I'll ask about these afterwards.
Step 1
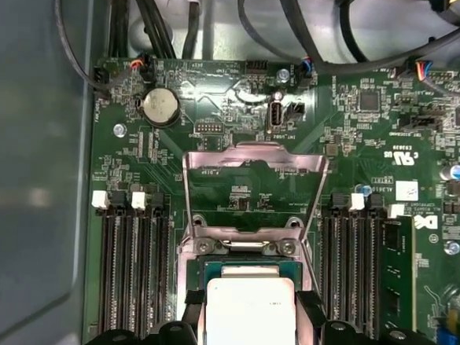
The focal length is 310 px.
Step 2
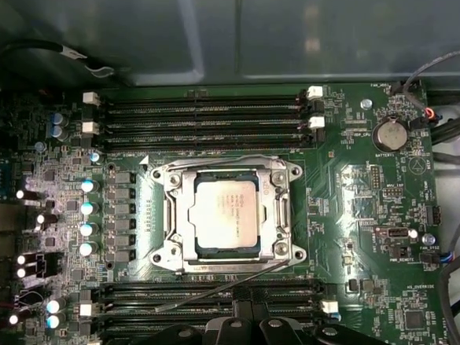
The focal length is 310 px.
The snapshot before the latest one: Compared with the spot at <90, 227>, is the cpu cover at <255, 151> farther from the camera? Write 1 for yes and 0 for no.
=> 0
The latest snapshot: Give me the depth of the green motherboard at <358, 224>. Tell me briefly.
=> Close to 20.7 centimeters.
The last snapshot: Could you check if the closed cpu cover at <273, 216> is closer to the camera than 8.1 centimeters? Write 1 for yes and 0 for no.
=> 0
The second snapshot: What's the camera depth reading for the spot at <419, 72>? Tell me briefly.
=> Looks like 19.1 centimeters.
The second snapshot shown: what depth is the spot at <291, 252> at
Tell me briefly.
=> About 20.0 centimeters from the camera.
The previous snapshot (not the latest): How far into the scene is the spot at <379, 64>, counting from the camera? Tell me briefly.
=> Its depth is about 17.8 centimeters.
